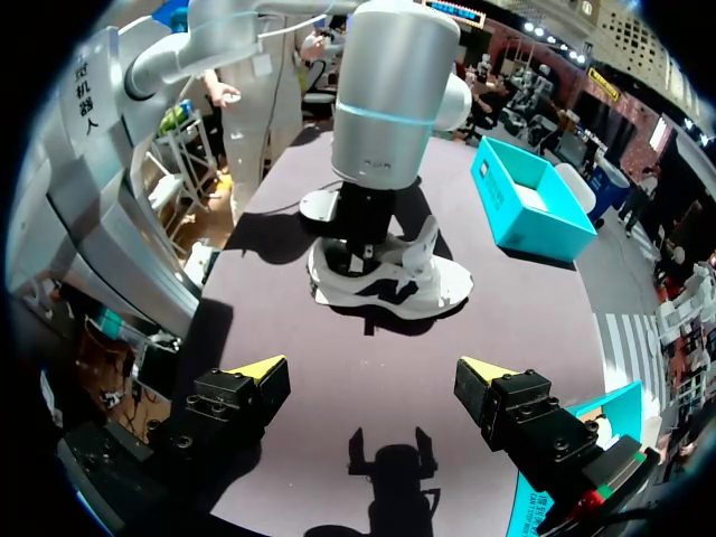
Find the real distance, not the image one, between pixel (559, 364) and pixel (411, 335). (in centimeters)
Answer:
Straight line: 36.0 cm.
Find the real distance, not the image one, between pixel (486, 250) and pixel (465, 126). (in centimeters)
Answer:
Straight line: 291.2 cm.
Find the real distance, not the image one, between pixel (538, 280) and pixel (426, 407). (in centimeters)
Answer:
Straight line: 41.9 cm.
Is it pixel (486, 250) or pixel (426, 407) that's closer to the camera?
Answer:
The nearer one is pixel (426, 407).
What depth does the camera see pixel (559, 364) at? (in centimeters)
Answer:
Roughly 37.3 cm from the viewpoint.
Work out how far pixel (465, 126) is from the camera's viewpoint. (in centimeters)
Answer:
250.9 cm from the camera.
